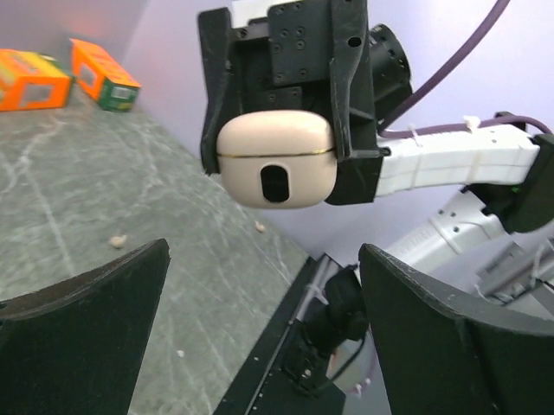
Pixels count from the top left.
Who's farther from the camera here, the cream oval plastic charging case @ (275, 160) or the surface at (391, 266)?
Answer: The cream oval plastic charging case @ (275, 160).
What's the distance to the surface at (128, 218) from the camera position?
Answer: 53.0 cm.
How far off is the surface at (226, 390) from whoever took this picture?
Answer: 41.3 cm.
From where this photo was taken, how far away is the surface at (506, 98)?
Answer: 61.5 cm.
